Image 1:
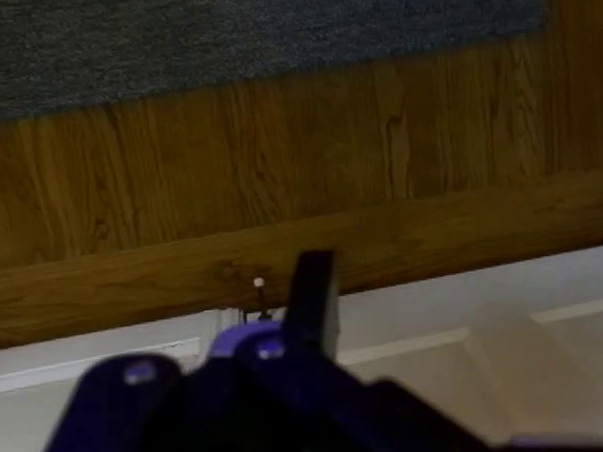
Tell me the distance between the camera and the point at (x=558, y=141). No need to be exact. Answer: approximately 1.3 m
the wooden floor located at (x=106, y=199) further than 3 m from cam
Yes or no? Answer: no
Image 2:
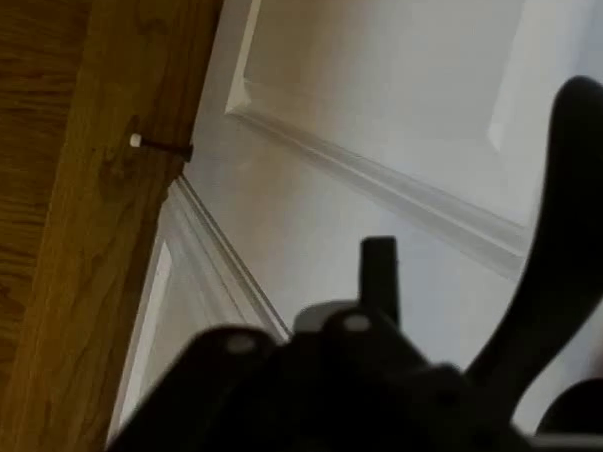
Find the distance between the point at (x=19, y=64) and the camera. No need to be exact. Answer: approximately 1.0 m
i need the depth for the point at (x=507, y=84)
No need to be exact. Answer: approximately 0.3 m
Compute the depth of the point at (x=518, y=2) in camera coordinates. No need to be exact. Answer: approximately 0.3 m
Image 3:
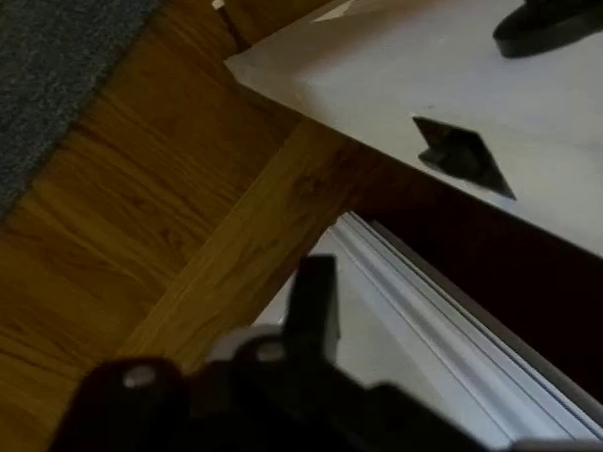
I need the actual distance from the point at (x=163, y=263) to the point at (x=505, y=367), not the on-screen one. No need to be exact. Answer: approximately 0.7 m
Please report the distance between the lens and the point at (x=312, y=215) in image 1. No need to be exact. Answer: approximately 1.3 m
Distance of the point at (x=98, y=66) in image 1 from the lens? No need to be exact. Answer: approximately 1.2 m
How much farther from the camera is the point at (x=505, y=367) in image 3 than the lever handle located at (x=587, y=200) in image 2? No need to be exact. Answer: 0.4 m
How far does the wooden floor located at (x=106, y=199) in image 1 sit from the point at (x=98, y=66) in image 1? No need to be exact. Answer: approximately 0.2 m
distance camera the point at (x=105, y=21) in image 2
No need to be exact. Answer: approximately 1.0 m
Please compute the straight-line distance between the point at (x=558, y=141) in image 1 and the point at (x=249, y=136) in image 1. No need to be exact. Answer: approximately 0.6 m
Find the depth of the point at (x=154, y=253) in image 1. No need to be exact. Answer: approximately 1.3 m
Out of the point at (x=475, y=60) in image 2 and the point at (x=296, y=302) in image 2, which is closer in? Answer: the point at (x=475, y=60) in image 2
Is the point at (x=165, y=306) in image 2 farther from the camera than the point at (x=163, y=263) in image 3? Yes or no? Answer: no
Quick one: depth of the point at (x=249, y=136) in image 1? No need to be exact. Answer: approximately 1.3 m
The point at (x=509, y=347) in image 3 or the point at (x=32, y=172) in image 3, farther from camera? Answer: the point at (x=32, y=172) in image 3
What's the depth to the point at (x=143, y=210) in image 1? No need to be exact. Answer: approximately 1.3 m
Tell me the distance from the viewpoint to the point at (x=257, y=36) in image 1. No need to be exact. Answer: approximately 1.2 m
